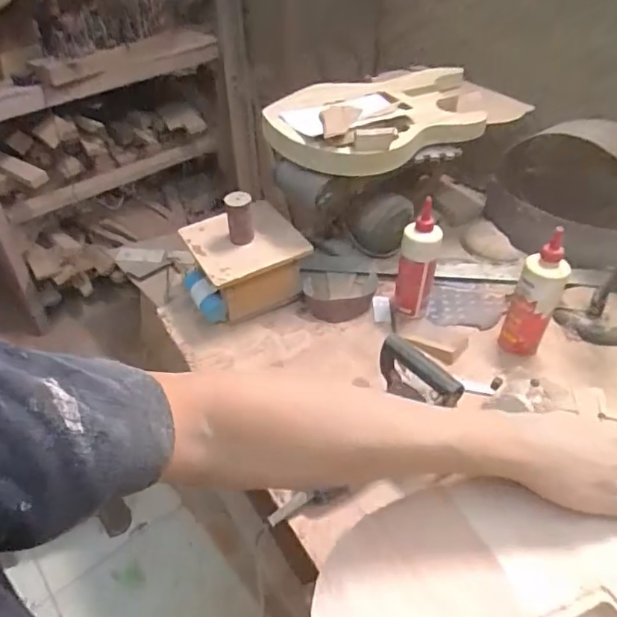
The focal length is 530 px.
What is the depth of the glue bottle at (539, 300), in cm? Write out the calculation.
Edge pixels: (563, 229), (510, 355)
True span ≈ 23.0 cm
Apparent span = √((563 - 510)² + (355 - 229)²) = 137 px
Distance = focal length × true span / apparent span = 530 × 23.0 / 137 = 89.0 cm
